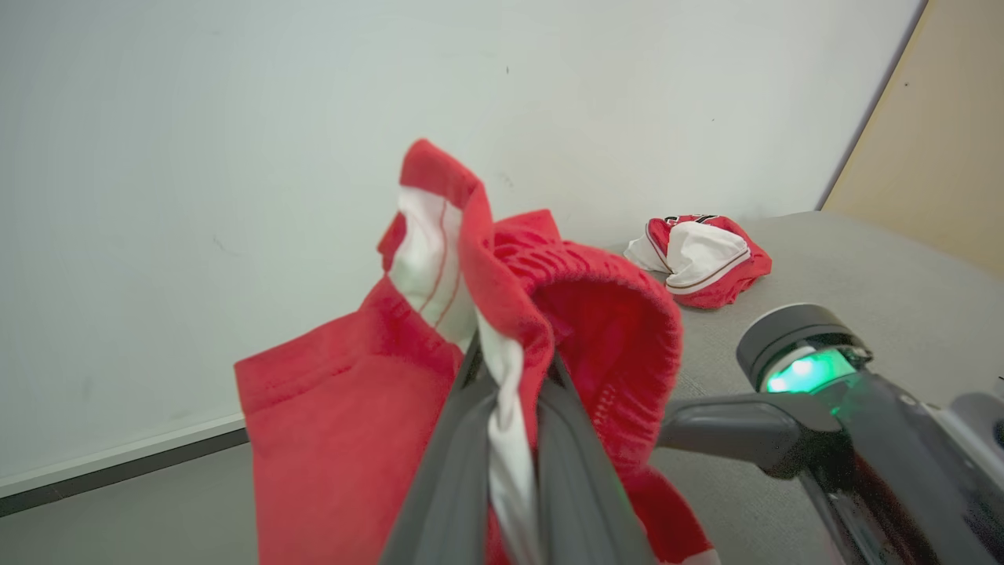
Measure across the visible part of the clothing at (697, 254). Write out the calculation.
Real span ≈ 16.1 cm
Opposite edges: (655, 218), (741, 291)
Span in the image = √((741 − 655)² + (291 − 218)²) = 113 px
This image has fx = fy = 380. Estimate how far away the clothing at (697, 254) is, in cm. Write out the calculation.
Depth = focal length × real span ÷ span in the image = 380 × 16.1 ÷ 113 = 54.1 cm
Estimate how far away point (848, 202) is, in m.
1.215
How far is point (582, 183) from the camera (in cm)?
76.8
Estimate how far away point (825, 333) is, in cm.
14.1
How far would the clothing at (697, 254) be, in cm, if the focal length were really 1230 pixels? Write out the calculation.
Depth = focal length × real span ÷ span in the image = 1230 × 16.1 ÷ 113 = 175.2 cm
